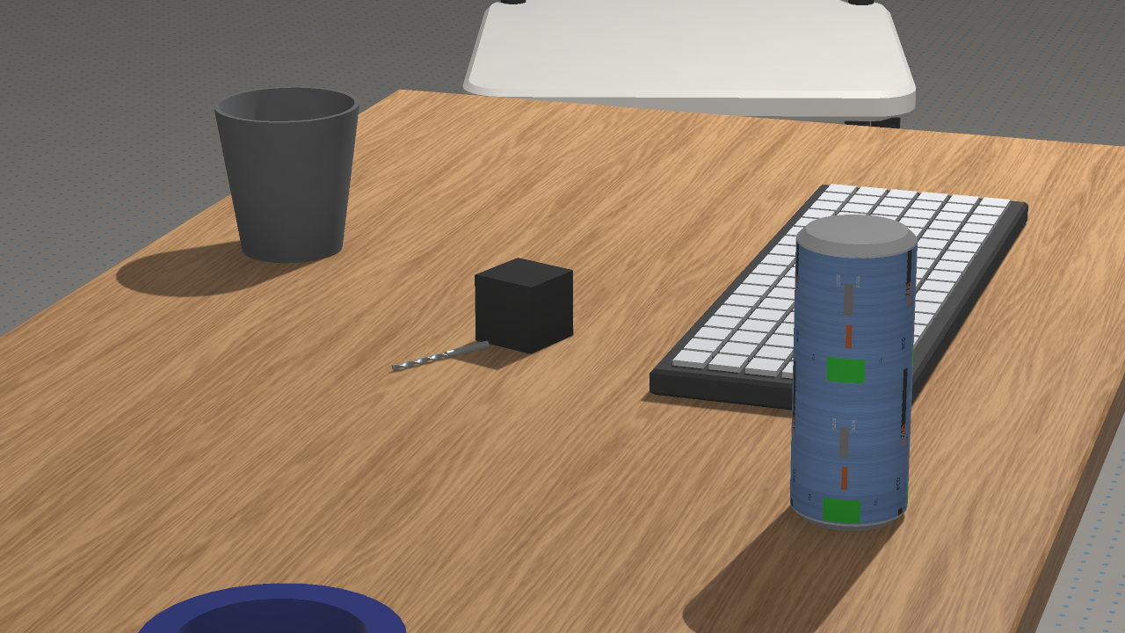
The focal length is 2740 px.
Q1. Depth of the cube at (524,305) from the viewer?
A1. ~1.44 metres

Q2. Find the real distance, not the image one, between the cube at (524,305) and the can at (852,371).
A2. ~0.29 metres

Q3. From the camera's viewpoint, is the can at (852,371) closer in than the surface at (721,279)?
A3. yes

